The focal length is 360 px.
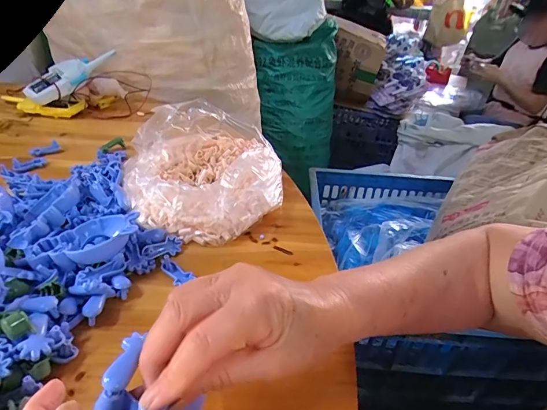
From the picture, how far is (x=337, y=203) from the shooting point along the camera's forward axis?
1.316 meters

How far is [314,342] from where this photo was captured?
0.676 ft

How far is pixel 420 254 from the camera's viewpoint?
0.316 metres

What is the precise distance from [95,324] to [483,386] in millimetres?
926

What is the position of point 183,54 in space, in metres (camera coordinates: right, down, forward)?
(-0.189, -0.315, 0.758)

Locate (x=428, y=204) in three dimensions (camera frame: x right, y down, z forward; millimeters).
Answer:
(517, -3, 1207)

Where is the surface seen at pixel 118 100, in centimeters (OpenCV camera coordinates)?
(-30.7, -20.7, 71.7)

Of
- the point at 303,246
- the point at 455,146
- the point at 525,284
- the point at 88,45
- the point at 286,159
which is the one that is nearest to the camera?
the point at 525,284

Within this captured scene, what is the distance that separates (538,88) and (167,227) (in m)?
1.862

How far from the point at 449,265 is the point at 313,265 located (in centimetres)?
12.7

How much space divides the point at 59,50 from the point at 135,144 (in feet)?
1.847

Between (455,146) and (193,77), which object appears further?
(455,146)

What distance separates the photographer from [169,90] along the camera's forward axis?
0.784 metres

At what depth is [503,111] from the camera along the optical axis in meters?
1.904

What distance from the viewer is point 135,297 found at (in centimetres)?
32.7

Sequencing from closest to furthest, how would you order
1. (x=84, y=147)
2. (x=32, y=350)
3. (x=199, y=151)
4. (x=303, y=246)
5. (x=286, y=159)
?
(x=32, y=350)
(x=303, y=246)
(x=199, y=151)
(x=84, y=147)
(x=286, y=159)

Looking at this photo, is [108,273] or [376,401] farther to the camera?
[376,401]

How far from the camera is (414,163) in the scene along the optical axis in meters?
1.514

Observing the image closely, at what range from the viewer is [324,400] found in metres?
0.258

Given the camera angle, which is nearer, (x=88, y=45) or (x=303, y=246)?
(x=303, y=246)

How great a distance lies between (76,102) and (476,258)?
0.694m

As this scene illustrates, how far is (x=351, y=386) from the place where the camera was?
26.8 centimetres

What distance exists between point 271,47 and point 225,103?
2.548ft
